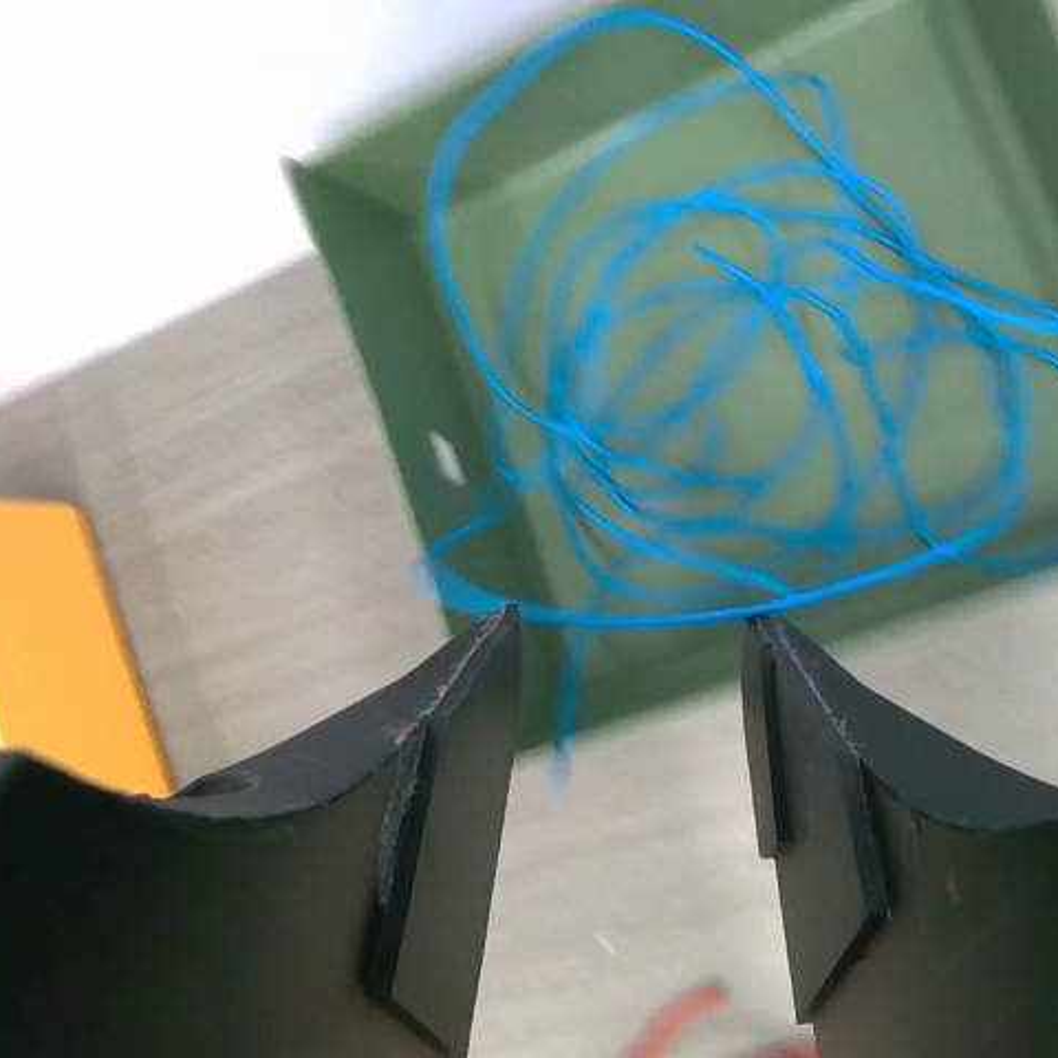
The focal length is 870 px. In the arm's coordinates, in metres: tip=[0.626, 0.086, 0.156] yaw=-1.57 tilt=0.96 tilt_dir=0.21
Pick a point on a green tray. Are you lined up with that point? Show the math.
Green tray: at (966, 100)
Where the gripper would land if it went straight down: (758, 607)
Error right in the picture ≈ 0.064 m
Error up in the picture ≈ 0.151 m
Picture right, in the arm's axes = (cos(yaw), sin(yaw)) = (cos(-1.57), sin(-1.57)) = (0.001, -1.000)
Picture up, in the arm's axes = (-sin(yaw), cos(yaw)) = (1.000, 0.001)
Move = error right * picture right + error up * picture up = 0.064 * (0.001, -1.000) + 0.151 * (1.000, 0.001) = (0.151, -0.064) m
Goal = tip + move = (0.626, 0.086) + (0.151, -0.064) = (0.777, 0.022) m
Length of the move = sqrt(0.151^2 + (-0.064)^2) = 0.164 m
Lined up (within 0.02 m)? 0.164 >= 0.02, so no
